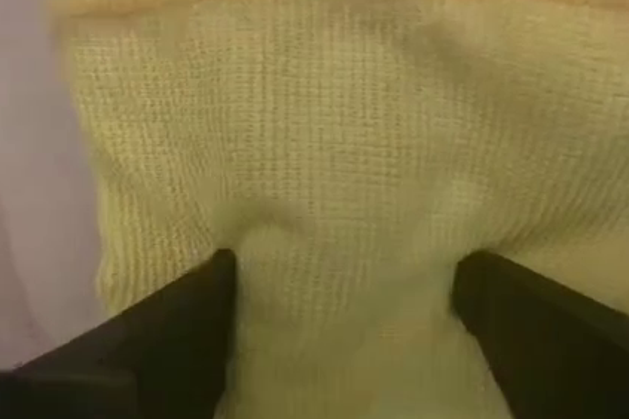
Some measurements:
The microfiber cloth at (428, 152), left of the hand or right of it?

Right.

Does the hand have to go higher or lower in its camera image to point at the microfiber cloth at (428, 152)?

Up.

